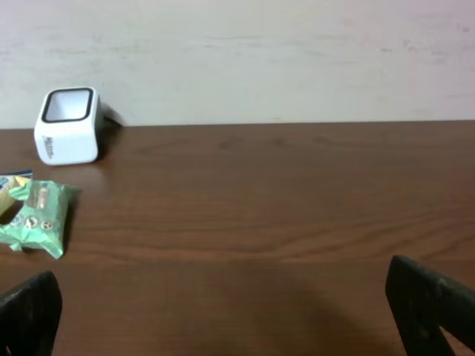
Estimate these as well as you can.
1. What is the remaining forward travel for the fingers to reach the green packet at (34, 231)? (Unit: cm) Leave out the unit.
19.9
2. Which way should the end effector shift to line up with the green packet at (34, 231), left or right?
left
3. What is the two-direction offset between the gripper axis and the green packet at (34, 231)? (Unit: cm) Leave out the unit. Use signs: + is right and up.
[-18.5, -11.5]
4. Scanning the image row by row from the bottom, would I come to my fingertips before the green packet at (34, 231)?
yes
